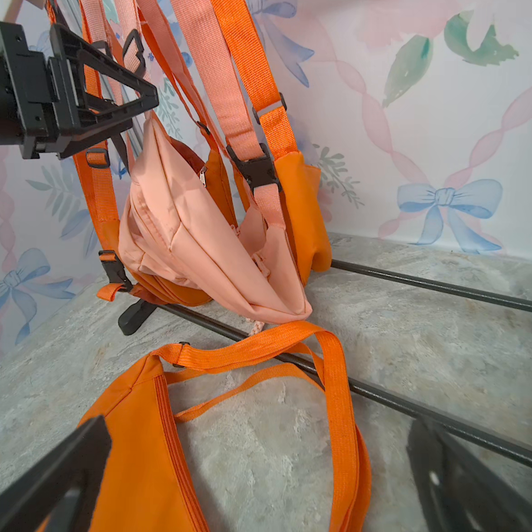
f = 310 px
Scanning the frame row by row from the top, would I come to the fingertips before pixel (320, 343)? No.
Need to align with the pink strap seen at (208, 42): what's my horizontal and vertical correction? 59 mm left and 136 mm up should do it.
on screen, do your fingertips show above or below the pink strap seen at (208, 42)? The fingertips appear below the pink strap seen at (208, 42) in the camera image.
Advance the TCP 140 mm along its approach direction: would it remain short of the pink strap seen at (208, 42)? Yes.
